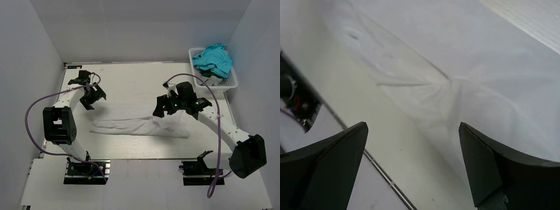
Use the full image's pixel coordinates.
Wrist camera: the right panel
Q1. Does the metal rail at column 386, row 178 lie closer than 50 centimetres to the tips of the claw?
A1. yep

